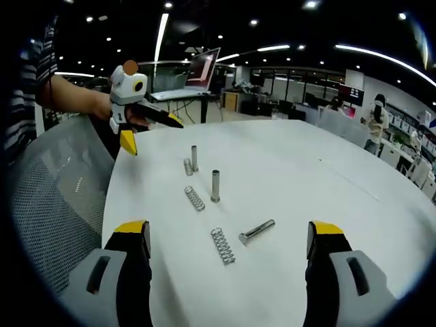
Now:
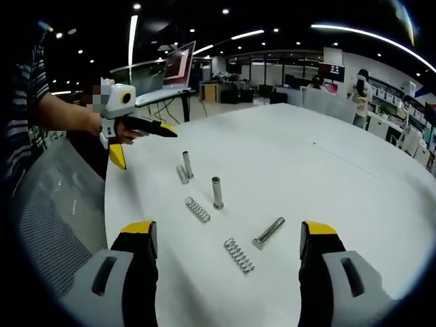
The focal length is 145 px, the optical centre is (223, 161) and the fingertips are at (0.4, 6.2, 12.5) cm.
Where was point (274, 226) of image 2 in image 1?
[263, 226]
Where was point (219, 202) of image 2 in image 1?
[216, 196]
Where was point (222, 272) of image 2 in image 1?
[203, 258]
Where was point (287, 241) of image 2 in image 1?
[273, 242]
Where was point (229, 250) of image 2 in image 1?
[215, 239]
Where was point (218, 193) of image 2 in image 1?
[216, 185]
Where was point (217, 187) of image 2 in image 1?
[216, 179]
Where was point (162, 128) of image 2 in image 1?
[169, 118]
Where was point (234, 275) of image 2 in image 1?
[214, 264]
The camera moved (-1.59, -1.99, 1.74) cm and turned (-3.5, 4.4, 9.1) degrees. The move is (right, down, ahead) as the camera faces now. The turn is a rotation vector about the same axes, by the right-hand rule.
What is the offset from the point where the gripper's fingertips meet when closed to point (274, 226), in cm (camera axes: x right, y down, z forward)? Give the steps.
Match in image 1: (263, 226)
Lens distortion: too large to triangulate
Depth ≈ 18.2 cm
Right of the camera ≈ 7.4 cm
Down from the camera ≈ 9.2 cm
Offset = (right, down, depth) - fingertips = (7.4, 9.2, 18.2) - (0.4, 6.2, 12.5) = (7.0, 3.0, 5.7) cm
Between the fingers? no
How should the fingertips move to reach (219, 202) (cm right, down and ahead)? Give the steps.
Match in image 1: (216, 196)
Lens distortion: too large to triangulate
Depth ≈ 22.2 cm
Right of the camera ≈ -0.7 cm
Down from the camera ≈ 6.4 cm
Offset = (right, down, depth) - fingertips = (-0.7, 6.4, 22.2) - (0.4, 6.2, 12.5) = (-1.1, 0.2, 9.7) cm
Between the fingers? no
